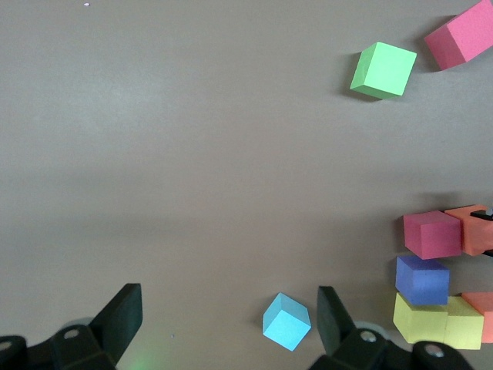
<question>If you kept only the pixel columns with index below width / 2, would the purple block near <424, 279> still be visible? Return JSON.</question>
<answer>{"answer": "no"}</answer>
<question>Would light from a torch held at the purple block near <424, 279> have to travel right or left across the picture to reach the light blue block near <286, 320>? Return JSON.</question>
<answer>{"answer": "left"}</answer>
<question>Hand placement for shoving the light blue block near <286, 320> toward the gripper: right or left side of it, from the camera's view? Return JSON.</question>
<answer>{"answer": "right"}</answer>
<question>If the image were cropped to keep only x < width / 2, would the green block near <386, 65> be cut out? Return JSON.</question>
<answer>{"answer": "yes"}</answer>
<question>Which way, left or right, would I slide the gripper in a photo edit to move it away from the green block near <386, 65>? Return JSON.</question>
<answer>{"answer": "left"}</answer>
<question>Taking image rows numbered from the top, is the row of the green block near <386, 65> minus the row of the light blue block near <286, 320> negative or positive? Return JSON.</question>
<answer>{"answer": "negative"}</answer>
